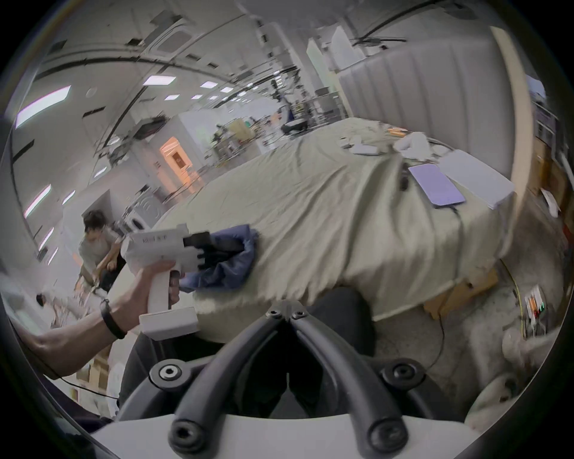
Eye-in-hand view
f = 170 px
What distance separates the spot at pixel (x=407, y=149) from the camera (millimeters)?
368 mm
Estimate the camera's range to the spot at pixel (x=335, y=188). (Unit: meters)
0.424 m
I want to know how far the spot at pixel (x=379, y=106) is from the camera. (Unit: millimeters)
588 mm
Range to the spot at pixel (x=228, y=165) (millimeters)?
4704 mm
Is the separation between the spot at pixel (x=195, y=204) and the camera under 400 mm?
No
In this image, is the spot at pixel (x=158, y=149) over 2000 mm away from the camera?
Yes
